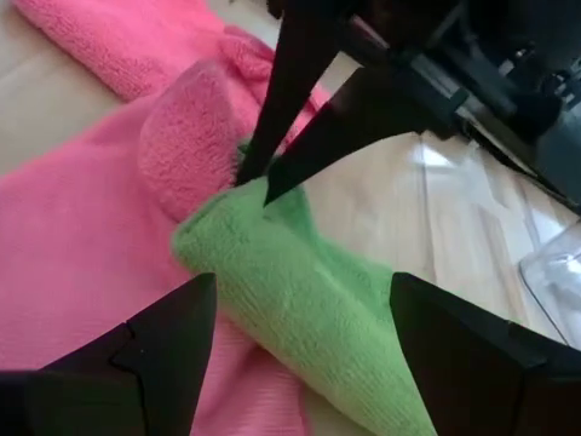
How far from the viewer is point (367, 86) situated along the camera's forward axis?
0.125 metres

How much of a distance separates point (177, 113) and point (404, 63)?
8.7 centimetres

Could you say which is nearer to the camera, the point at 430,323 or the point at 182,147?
the point at 430,323

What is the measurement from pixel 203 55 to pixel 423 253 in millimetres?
201

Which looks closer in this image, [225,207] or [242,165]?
[225,207]

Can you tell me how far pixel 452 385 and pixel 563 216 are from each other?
1.677 feet

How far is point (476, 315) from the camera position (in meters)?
0.080

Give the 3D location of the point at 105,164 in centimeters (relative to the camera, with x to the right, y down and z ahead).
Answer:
(-8.3, -2.4, 17.2)

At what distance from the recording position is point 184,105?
0.154m

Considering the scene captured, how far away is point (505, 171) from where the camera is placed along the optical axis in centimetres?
48.0

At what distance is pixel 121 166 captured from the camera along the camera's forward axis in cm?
17.6

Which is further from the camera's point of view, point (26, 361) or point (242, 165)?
point (242, 165)

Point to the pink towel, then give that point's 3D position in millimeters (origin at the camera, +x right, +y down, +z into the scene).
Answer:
[23,279], at (-90, 21, 127)

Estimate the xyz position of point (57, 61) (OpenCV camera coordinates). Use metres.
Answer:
(-0.126, -0.085, 0.205)

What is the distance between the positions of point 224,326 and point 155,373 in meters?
0.104

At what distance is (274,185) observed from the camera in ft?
0.499

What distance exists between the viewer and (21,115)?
0.571ft

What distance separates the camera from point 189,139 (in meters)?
0.156
